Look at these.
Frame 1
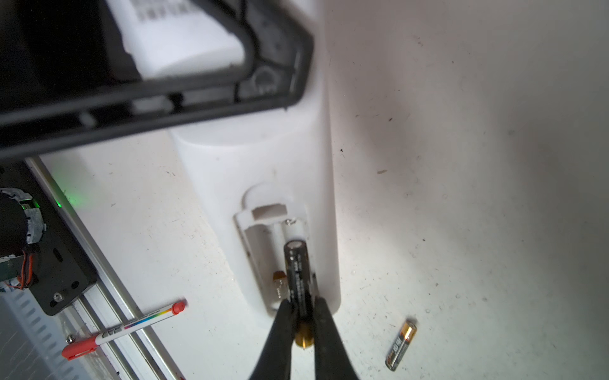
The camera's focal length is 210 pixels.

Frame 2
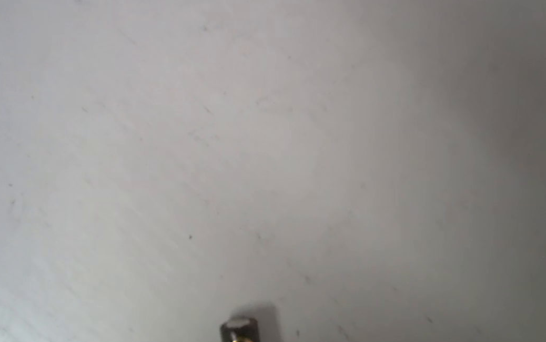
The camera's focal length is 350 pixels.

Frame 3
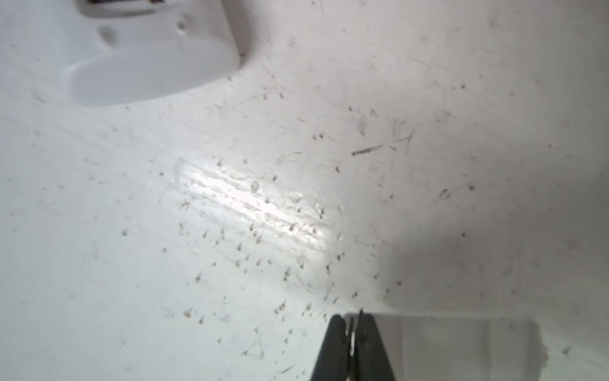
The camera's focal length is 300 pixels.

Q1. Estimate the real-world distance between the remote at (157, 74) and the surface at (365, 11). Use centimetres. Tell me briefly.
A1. Looks like 6.9 cm.

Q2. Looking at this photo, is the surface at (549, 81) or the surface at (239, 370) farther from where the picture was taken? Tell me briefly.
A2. Probably the surface at (239, 370).

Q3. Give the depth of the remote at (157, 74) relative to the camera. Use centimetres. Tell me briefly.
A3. Roughly 10.0 cm from the viewpoint.

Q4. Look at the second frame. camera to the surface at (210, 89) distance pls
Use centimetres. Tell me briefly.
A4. About 9.9 cm from the camera.

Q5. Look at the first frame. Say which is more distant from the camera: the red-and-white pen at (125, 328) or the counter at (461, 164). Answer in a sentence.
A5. The red-and-white pen is the farther one.

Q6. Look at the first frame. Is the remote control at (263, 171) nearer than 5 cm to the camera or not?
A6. No

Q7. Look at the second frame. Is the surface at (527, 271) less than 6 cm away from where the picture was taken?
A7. No

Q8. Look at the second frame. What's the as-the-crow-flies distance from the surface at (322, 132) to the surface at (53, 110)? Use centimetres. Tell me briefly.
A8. Around 7.3 cm, point to point.

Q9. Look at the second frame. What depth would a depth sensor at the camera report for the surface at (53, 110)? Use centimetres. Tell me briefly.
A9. Close to 9.2 cm.

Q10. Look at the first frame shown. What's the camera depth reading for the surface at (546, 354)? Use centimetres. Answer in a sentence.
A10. It's roughly 18.4 cm from the lens.

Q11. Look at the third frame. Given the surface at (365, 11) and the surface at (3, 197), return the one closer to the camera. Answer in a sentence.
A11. It looks like the surface at (365, 11) is nearer.

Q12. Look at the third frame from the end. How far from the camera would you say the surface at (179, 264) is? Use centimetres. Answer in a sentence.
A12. That's 22.3 cm.

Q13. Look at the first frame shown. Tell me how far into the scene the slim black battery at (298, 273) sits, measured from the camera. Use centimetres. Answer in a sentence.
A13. The camera is 8.6 cm from the slim black battery at (298, 273).

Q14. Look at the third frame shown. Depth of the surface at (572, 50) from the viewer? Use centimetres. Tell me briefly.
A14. 7.9 cm, roughly.

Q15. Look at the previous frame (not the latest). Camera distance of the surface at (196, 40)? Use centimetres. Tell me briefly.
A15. 10.0 cm.

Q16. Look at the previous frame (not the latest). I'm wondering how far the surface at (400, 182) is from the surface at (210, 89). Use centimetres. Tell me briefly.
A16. About 5.8 cm.

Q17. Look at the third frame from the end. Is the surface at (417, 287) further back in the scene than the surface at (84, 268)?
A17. No

